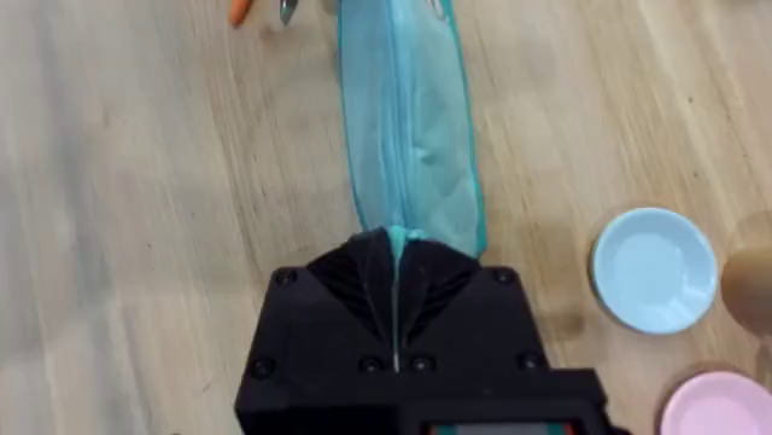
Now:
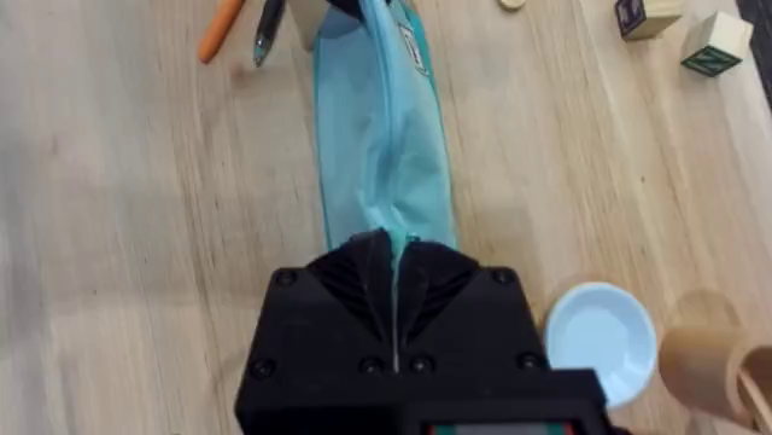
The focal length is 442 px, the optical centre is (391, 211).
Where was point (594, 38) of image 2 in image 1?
out of view
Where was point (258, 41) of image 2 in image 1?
[283, 3]
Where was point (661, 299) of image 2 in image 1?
[720, 222]
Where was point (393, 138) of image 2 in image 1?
moved
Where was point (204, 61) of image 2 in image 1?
[234, 25]
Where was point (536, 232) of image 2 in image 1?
[576, 162]
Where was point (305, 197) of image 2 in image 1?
[339, 145]
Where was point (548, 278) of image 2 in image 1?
[593, 208]
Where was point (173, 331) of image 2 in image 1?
[223, 280]
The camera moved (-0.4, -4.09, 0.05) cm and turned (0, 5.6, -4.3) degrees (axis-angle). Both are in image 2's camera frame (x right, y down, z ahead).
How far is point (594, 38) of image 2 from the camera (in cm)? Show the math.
Same point in image 1: out of view, so can't triangulate
Depth by eye ≈ 34.3 cm
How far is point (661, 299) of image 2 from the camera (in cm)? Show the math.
Same point in image 1: (720, 222)
Lens distortion: small
Without the rotation = (720, 222) rotated by (0, -5.6, 4.3) degrees = (656, 243)
Disparity in y = 243 − 299 = -56 px
Pixels from centre = 243 − 211 = 32 px
Depth = (focal length × move down − pixels from centre × move ahead) / disparity = (442 × (-4.09) − 32 × 0.05) / (-56) = (-1807.78 − 1.6) / (-56) = -1809.38 / (-56) = 32.3 cm
